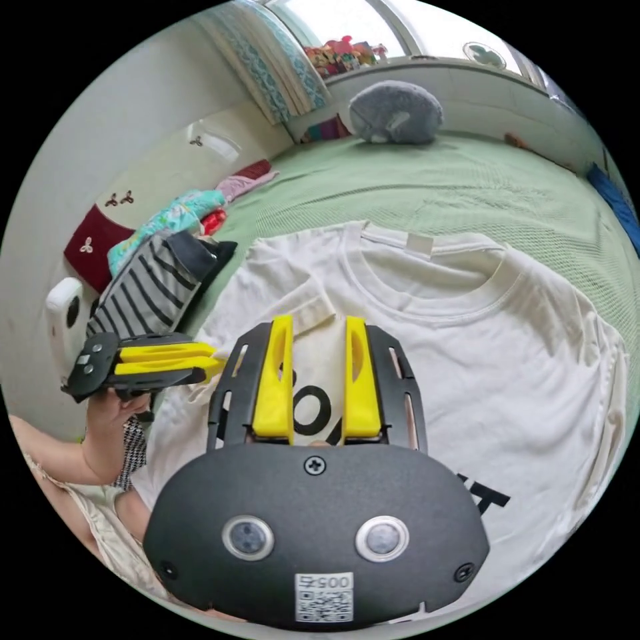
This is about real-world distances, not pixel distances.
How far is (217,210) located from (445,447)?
116.1 cm

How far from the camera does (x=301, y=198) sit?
46.1 centimetres

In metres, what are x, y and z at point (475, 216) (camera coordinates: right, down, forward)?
(0.247, -0.172, 0.207)

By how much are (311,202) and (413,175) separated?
0.937ft

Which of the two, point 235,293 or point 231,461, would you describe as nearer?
point 231,461

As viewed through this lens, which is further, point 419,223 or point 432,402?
point 419,223

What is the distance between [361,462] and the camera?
45 mm

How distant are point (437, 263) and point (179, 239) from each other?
1.498 ft

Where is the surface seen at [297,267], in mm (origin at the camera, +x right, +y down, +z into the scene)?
(-38, -89, 280)

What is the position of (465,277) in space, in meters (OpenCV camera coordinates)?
(0.159, -0.052, 0.167)

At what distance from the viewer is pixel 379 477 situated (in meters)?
0.041

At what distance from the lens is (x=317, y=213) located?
373 millimetres

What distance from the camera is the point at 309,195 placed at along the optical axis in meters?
0.457

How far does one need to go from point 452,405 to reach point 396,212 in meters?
0.306

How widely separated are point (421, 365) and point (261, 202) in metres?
0.779

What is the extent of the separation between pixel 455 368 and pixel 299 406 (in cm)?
15.6

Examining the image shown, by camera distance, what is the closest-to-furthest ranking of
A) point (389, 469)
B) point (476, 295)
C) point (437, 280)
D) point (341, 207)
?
point (389, 469), point (476, 295), point (437, 280), point (341, 207)

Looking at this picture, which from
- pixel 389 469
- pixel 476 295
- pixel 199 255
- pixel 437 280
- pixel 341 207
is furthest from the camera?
pixel 341 207

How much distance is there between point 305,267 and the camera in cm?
27.4

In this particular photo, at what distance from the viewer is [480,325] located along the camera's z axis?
14.4 cm

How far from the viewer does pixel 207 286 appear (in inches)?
15.33

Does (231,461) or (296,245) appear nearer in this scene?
(231,461)

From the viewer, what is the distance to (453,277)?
0.175 metres
